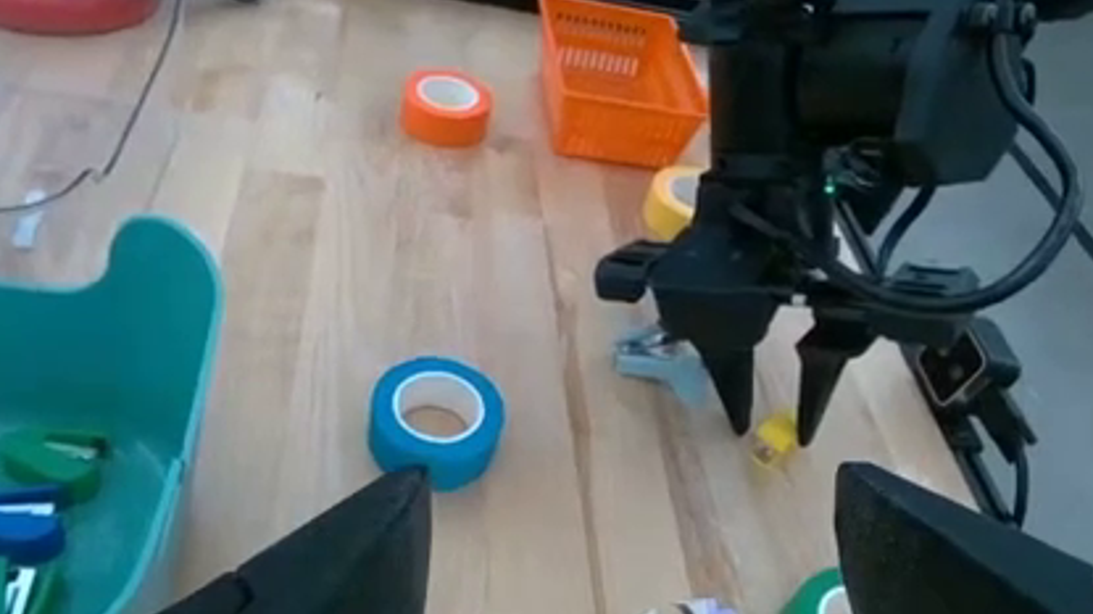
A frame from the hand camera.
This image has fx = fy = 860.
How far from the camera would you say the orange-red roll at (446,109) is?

56.8 centimeters

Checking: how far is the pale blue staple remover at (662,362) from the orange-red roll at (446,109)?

23.6 centimeters

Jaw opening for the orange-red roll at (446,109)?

6.0 centimeters

